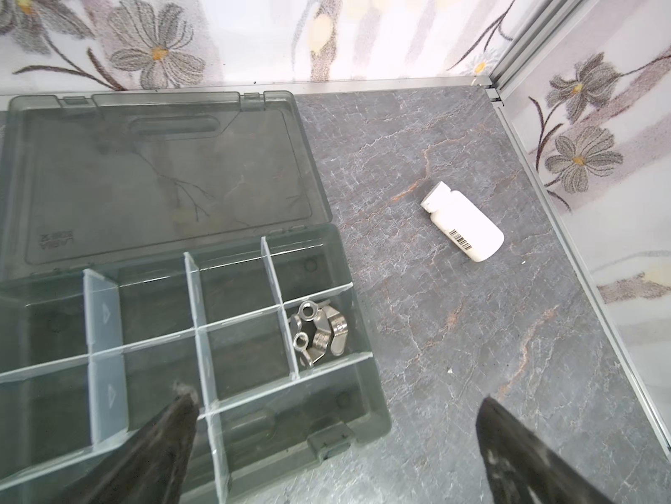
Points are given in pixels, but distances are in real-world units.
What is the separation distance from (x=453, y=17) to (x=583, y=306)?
45.7 cm

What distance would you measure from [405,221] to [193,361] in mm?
292

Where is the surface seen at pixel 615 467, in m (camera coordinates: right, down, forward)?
(0.355, 0.257, 0.361)

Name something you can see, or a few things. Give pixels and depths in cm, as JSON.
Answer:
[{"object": "white bottle", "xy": [464, 222], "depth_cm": 35.6}, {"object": "smoky lid", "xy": [159, 174], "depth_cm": 31.0}]

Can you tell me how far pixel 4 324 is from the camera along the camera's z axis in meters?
0.221

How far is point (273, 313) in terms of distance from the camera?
0.983 feet

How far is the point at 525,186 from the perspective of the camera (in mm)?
465

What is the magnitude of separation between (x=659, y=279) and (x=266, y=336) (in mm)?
579

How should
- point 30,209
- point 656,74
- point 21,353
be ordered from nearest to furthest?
1. point 21,353
2. point 30,209
3. point 656,74

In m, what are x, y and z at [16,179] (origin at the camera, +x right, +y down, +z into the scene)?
(-0.312, -0.067, 0.271)

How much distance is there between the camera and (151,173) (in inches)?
12.13

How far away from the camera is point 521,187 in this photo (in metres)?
0.462

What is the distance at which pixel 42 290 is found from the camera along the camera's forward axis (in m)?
0.232

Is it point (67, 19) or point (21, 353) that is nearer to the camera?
point (21, 353)

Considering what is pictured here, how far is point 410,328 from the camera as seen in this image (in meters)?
0.341

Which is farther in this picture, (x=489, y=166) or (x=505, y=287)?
(x=489, y=166)

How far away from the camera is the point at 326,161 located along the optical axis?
37.6 centimetres

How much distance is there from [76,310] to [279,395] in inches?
7.91
